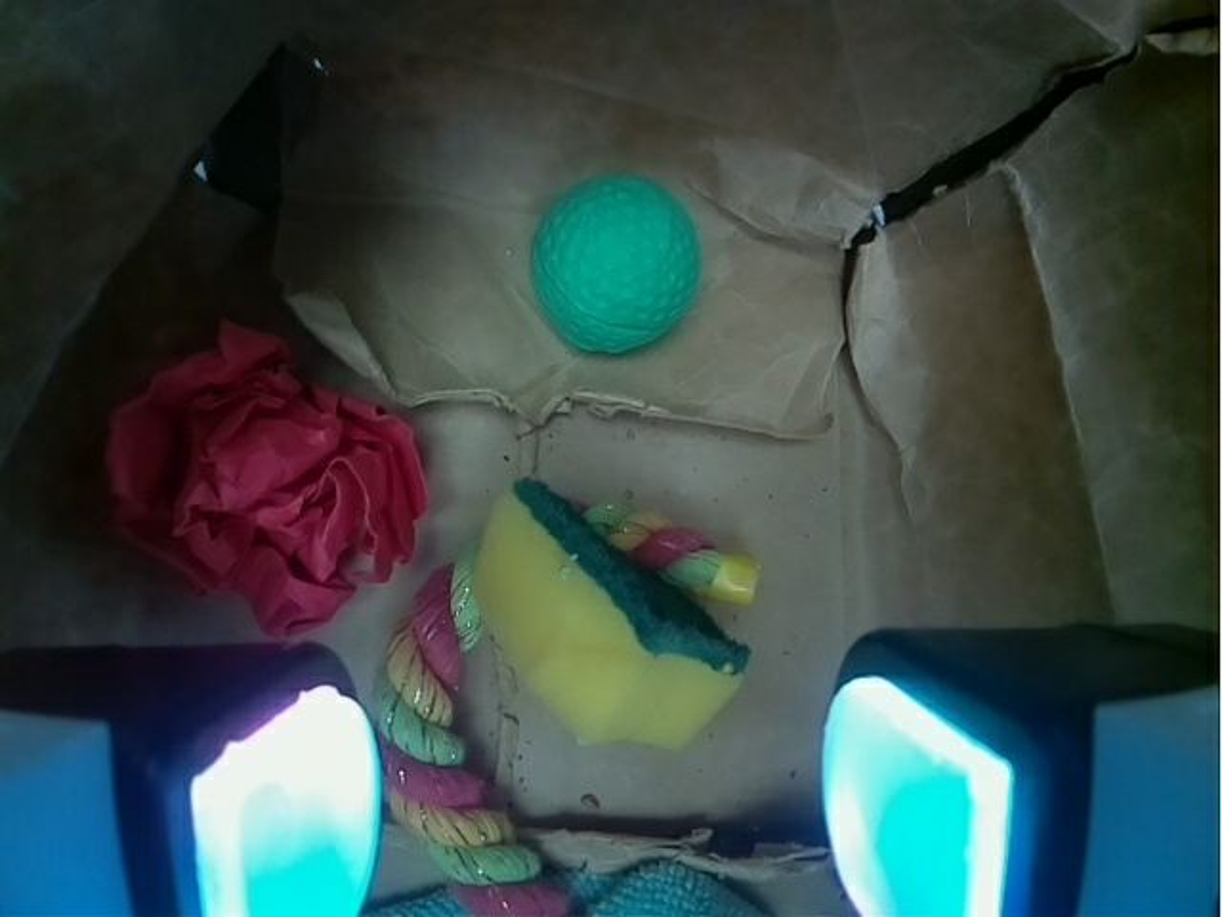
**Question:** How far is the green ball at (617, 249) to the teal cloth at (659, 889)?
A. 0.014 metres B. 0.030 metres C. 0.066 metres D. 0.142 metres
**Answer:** D

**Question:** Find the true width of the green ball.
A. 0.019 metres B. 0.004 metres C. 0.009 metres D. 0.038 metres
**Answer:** D

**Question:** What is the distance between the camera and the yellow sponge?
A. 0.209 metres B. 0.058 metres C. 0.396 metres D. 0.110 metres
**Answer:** D

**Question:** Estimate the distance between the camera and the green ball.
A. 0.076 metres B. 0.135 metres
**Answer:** B

